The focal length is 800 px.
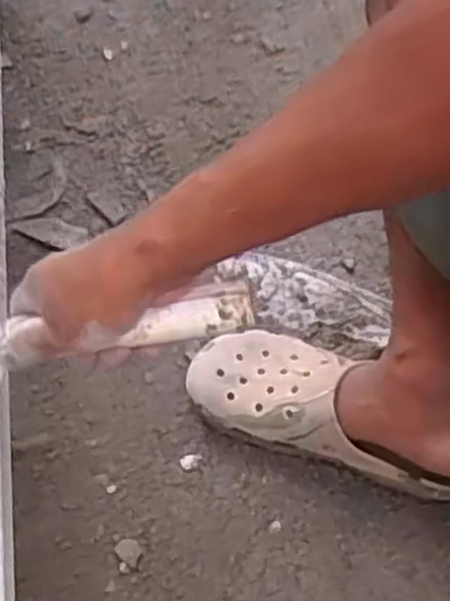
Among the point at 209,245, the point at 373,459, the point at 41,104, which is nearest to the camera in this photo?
the point at 209,245

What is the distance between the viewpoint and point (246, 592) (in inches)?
28.52

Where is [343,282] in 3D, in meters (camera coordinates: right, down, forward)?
(0.123, -0.018, 0.865)

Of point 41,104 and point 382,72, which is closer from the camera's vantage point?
point 382,72

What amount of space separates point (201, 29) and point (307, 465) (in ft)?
1.789

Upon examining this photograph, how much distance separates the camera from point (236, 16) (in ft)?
3.298

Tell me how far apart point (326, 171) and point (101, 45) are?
0.680 m

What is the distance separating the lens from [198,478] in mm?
763

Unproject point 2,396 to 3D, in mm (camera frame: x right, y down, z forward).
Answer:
(-161, 69, 564)

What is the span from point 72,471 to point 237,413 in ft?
0.556

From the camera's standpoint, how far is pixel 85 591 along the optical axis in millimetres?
709

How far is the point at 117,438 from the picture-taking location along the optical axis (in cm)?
77.5

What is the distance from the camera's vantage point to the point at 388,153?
40.5cm

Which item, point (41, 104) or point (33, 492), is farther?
point (41, 104)

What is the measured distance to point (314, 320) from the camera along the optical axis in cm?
84.8

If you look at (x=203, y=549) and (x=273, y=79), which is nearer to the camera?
(x=203, y=549)

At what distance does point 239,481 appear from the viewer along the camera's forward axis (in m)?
0.765

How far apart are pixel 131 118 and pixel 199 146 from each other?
9.2cm

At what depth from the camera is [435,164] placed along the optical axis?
408 millimetres

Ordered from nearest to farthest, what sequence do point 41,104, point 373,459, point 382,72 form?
point 382,72
point 373,459
point 41,104

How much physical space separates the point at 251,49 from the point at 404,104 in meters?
0.637

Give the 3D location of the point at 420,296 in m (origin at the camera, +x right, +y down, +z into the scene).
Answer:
(0.159, -0.002, 0.683)

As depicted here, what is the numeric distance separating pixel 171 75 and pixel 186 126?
0.233ft
